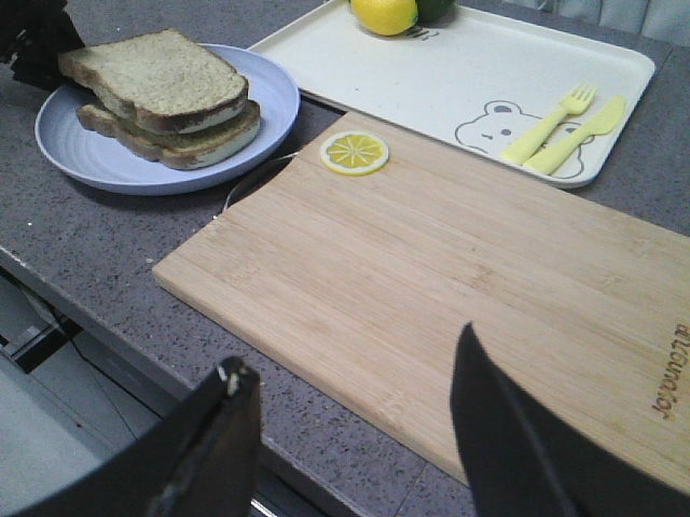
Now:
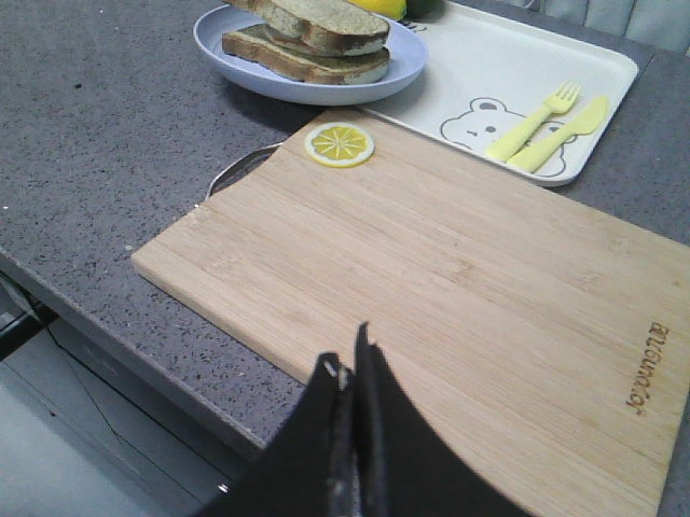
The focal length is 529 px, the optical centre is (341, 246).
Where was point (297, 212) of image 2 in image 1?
[313, 221]
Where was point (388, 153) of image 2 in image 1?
[403, 159]
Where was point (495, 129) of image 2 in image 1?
[510, 132]
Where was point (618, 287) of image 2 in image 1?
[641, 288]
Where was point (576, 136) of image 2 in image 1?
[593, 136]
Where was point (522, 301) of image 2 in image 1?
[542, 305]
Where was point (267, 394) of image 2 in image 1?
[289, 404]
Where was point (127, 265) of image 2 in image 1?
[148, 277]
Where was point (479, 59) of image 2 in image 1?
[492, 62]
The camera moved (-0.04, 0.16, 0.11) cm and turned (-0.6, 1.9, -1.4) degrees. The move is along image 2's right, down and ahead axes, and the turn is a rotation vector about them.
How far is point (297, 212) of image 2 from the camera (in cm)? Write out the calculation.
Same point in image 1: (313, 221)
Lens distortion: small
Without the rotation = (313, 221) rotated by (0.6, -1.9, 1.4) degrees = (296, 214)
Disparity in y = 214 − 212 = 2 px, too small to triangulate
Depth by eye ≈ 38.8 cm
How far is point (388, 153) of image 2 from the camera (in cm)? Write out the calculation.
Same point in image 1: (403, 159)
Lens distortion: small
Without the rotation = (403, 159) rotated by (0.6, -1.9, 1.4) degrees = (388, 155)
Disparity in y = 155 − 153 = 2 px, too small to triangulate
Depth by eye ≈ 44.2 cm
